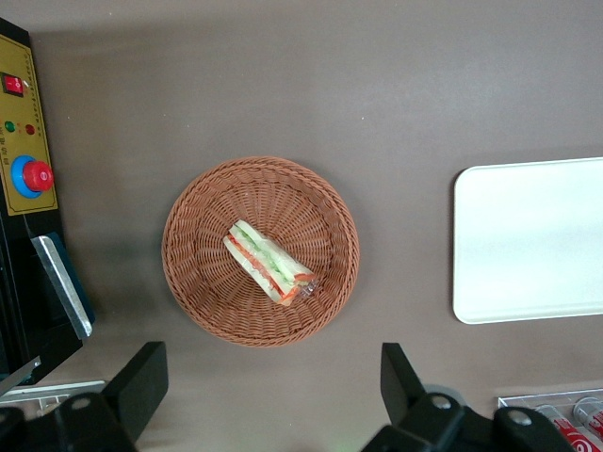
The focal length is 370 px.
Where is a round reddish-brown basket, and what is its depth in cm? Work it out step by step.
Pixel: (188, 282)
Edges: (162, 252), (359, 252)
Apparent span = 359 - 162 = 197 px
Actual span ≈ 29.2 cm
Distance from the camera = focal length * actual span / apparent span = 370 * 29.2 / 197 = 54.8 cm
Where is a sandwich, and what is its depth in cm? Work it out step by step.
Pixel: (268, 262)
Edges: (255, 280), (280, 247)
Apparent span = sqrt((280 - 255)^2 + (280 - 247)^2) = 41 px
Actual span ≈ 5.7 cm
Distance from the camera = focal length * actual span / apparent span = 370 * 5.7 / 41 = 51.4 cm
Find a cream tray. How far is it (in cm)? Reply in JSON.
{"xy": [527, 240], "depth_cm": 59.7}
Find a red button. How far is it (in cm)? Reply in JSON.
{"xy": [28, 174], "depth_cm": 48.7}
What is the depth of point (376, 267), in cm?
60.6
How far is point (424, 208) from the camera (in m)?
0.587
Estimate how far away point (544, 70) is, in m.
0.549
